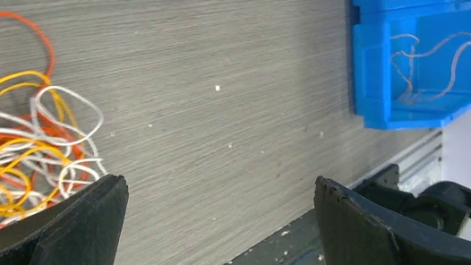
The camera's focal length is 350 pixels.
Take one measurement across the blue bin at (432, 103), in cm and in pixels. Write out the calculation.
Real size ≈ 14.7 cm
Opposite edges: (424, 6), (430, 127)
Size in pixels = √((430 - 424)² + (127 - 6)²) = 121 px
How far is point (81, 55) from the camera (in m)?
0.26
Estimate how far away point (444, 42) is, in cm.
57.7
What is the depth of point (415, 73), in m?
0.62
